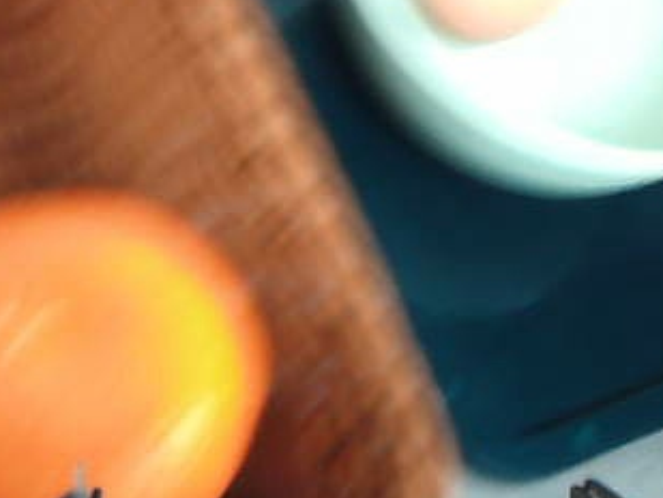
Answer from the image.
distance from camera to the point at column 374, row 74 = 273 mm.
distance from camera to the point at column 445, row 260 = 288 mm.
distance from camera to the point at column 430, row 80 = 245 mm.
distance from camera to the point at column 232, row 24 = 223 mm.
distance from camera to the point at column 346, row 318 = 203 mm.
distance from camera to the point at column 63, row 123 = 261 mm.
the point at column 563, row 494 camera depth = 272 mm.
